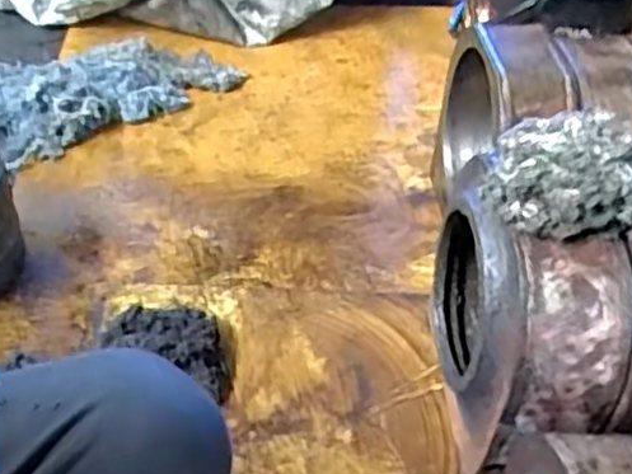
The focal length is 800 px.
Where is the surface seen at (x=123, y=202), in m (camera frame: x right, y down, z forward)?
(-0.292, -0.052, 1.197)

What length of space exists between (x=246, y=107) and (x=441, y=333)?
0.649 meters

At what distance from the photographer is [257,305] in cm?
108.2

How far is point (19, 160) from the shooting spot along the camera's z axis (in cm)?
122.3

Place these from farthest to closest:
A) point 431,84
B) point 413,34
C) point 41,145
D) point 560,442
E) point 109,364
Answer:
1. point 413,34
2. point 431,84
3. point 41,145
4. point 560,442
5. point 109,364

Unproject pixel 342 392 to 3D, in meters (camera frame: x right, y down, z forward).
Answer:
(0.032, 0.189, 0.986)

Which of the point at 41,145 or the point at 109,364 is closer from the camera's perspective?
the point at 109,364

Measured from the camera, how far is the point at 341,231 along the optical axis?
1201mm

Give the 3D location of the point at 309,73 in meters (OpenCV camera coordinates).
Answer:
(-0.013, -0.314, 1.540)

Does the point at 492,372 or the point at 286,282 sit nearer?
the point at 492,372

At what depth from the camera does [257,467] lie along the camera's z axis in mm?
891

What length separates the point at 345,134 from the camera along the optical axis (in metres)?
1.381

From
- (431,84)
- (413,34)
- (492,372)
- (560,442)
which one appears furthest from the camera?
(413,34)

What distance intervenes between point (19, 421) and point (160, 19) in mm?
1239

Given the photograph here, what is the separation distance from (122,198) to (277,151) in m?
0.284

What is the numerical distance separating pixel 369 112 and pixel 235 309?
520mm

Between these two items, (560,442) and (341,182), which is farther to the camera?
(341,182)

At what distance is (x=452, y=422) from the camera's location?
98.4 centimetres

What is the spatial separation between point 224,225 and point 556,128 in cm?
59.7

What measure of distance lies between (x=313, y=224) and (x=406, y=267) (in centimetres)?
15.1

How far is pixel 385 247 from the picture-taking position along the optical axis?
1197 mm

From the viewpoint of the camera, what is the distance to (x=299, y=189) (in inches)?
49.50

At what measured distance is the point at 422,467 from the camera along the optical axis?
0.944 meters
